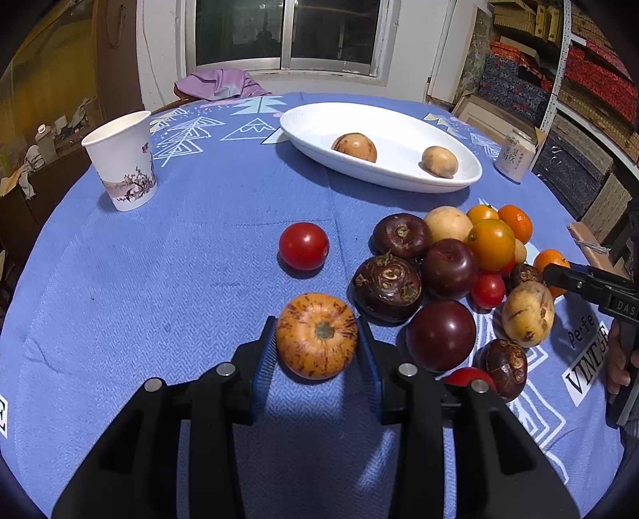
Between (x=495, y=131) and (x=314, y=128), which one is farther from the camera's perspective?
(x=495, y=131)

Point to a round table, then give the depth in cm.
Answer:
(159, 279), 13.9 cm

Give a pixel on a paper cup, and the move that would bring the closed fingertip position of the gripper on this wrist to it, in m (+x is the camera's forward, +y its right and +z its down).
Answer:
(122, 159), offset (0.017, -0.166, -0.124)

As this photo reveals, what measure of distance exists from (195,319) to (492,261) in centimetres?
18.8

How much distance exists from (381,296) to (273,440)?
9.2 centimetres

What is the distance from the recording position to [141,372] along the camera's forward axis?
0.10m

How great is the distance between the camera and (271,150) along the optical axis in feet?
0.87

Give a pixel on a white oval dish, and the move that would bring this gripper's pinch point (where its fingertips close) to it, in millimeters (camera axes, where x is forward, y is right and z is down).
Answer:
(399, 179), offset (55, 69, -104)

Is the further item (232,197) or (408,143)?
(408,143)

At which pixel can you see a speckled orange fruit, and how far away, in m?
(317, 335), 0.100 m

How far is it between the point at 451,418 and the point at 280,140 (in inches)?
12.70

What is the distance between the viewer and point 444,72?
3.358 ft

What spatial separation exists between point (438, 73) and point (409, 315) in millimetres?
1659

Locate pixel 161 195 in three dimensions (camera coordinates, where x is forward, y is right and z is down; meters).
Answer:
(0.202, -0.152, -0.068)

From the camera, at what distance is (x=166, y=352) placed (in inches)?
4.33

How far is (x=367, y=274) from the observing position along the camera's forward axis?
0.14 m

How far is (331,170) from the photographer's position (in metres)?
0.24

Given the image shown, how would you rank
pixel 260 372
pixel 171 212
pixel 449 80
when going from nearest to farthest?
1. pixel 260 372
2. pixel 171 212
3. pixel 449 80

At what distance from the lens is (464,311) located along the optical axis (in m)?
0.11

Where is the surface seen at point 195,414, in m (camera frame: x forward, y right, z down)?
(0.053, -0.033, 0.042)

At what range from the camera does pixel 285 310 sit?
11.0 cm
